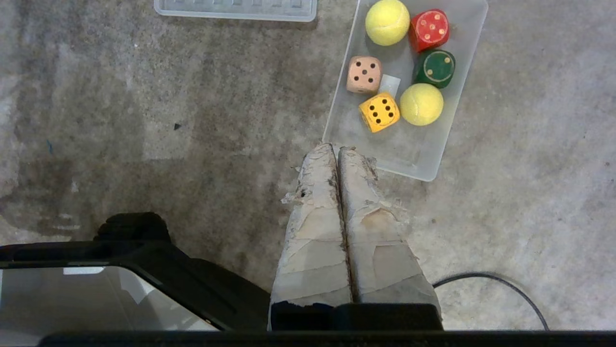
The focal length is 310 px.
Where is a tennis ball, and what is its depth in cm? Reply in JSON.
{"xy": [388, 17], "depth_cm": 44.9}
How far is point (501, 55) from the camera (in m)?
0.506
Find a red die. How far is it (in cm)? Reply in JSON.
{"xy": [429, 32], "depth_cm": 45.6}
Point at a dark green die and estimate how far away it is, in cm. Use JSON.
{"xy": [435, 68], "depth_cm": 46.1}
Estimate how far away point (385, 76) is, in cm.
52.0
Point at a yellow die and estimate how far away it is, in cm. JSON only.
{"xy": [379, 110], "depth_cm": 47.7}
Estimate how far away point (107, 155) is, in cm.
57.7
